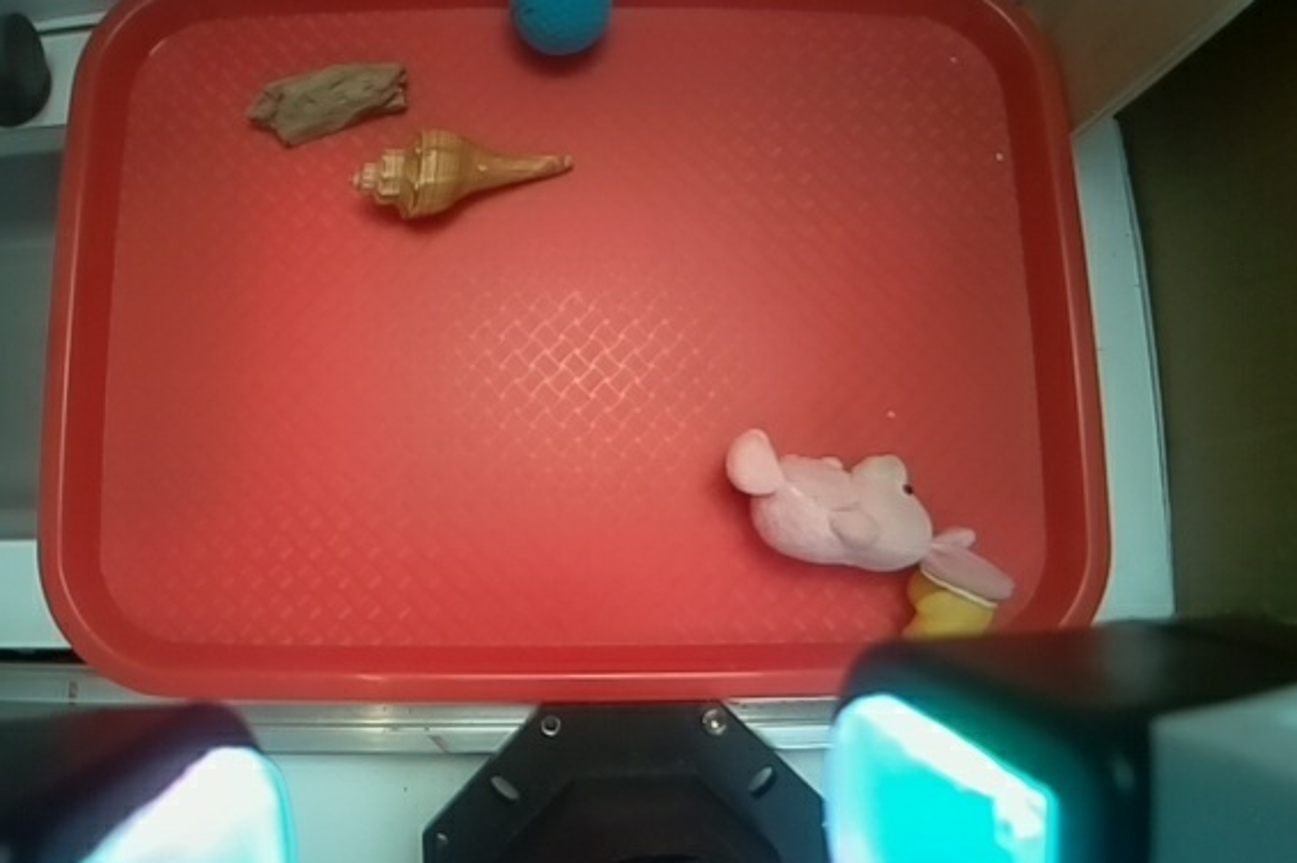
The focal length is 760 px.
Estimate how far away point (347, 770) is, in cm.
31.9
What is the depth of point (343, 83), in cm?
32.3
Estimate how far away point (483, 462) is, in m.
0.315
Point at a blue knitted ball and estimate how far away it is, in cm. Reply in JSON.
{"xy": [561, 1], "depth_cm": 30.7}
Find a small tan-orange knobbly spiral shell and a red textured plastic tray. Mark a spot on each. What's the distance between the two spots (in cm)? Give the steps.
Small tan-orange knobbly spiral shell: pixel (453, 168), depth ≈ 31.0 cm
Red textured plastic tray: pixel (558, 591), depth ≈ 31.0 cm
Offset across the image ≈ 17.9 cm
Depth offset = 31.0 − 31.0 = 0.0 cm
Straight-line distance = √(offset across the image² + depth offset²) = √(17.9² + 0.0²) = 17.9 cm
